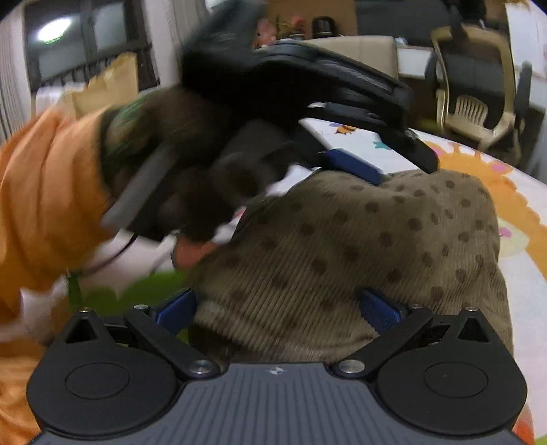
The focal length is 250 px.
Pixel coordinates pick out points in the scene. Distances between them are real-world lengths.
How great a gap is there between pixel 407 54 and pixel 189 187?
1.525 metres

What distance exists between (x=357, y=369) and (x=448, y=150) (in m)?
0.455

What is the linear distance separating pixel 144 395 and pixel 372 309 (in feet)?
0.342

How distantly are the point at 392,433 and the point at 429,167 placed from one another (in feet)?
0.547

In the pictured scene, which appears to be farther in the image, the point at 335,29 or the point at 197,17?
the point at 197,17

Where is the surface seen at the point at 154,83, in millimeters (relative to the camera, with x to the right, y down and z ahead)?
(-1347, -1601, 2208)

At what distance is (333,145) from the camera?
435 mm

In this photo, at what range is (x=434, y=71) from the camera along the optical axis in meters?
0.955

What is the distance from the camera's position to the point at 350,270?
136 millimetres

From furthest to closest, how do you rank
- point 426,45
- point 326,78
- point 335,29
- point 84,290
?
point 335,29
point 426,45
point 84,290
point 326,78

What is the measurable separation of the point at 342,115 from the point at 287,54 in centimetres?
5.8

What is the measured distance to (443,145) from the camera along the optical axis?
1.248ft

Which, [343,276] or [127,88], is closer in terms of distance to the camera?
[343,276]

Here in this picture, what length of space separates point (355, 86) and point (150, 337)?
14.7cm

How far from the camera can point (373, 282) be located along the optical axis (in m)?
0.134

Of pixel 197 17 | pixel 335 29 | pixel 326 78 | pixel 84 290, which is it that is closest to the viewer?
pixel 326 78

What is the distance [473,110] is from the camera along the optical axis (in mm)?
823

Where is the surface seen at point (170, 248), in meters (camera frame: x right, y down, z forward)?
(-0.109, 0.020, 0.245)

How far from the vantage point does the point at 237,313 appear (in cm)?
12.5

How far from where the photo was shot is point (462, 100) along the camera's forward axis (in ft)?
2.885

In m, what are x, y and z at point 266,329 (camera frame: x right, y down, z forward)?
(-0.006, 0.051, 0.123)

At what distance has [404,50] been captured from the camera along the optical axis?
1.028 metres

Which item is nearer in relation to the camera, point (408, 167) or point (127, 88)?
point (408, 167)
